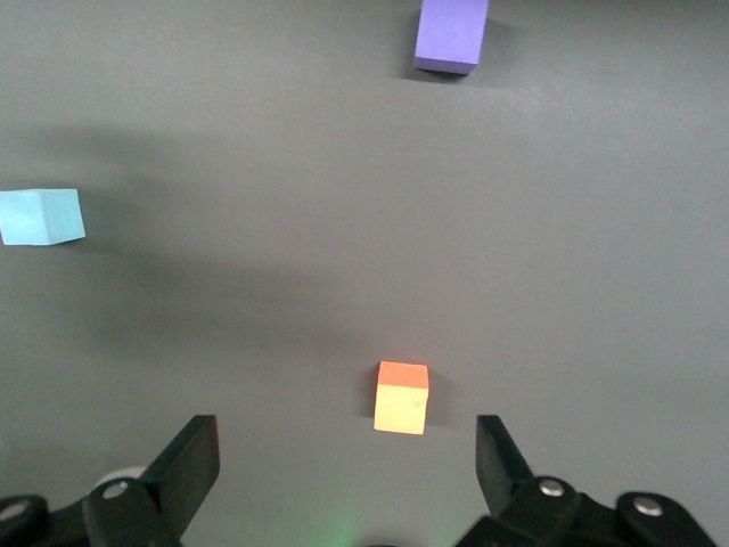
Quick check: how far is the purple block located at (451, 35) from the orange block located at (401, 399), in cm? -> around 39.1 centimeters
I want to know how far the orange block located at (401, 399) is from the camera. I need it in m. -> around 0.522 meters
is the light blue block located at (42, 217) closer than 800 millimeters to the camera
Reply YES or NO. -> YES
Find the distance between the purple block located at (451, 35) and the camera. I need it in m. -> around 0.417 meters
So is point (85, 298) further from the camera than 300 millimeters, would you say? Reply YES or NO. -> YES
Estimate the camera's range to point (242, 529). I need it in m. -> around 0.661 meters
